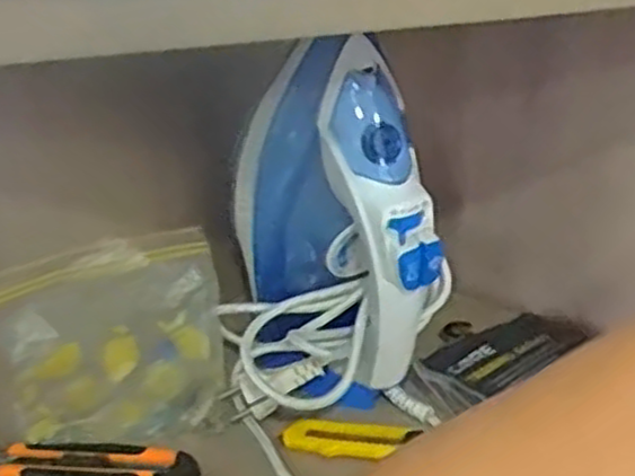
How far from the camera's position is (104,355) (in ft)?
1.946

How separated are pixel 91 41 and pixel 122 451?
31.6 cm

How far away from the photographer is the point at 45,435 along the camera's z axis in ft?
1.939

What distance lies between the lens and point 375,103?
496 millimetres

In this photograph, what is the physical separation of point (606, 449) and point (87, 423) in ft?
1.416

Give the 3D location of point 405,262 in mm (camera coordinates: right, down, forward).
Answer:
(53, 15, 500)

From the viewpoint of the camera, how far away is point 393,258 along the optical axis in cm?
51.0

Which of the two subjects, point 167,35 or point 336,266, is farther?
point 336,266

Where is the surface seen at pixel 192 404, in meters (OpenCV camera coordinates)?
(-0.090, 0.119, 0.596)

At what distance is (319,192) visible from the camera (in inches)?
21.17

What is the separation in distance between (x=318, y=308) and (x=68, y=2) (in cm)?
29.9

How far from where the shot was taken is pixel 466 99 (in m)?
0.585

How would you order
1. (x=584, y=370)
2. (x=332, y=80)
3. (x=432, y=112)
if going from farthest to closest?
(x=432, y=112), (x=332, y=80), (x=584, y=370)

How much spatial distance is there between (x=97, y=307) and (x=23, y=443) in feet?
0.349

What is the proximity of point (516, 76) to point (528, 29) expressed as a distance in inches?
1.70

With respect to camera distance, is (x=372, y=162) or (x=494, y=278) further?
(x=494, y=278)

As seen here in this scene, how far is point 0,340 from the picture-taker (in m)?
0.544

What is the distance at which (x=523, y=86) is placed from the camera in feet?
1.850

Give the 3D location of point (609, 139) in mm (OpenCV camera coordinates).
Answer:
(207, -70, 592)

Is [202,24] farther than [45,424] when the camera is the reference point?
No

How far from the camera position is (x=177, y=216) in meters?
0.608

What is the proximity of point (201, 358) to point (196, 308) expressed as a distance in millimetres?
38

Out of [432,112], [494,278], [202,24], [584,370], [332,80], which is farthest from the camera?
[494,278]
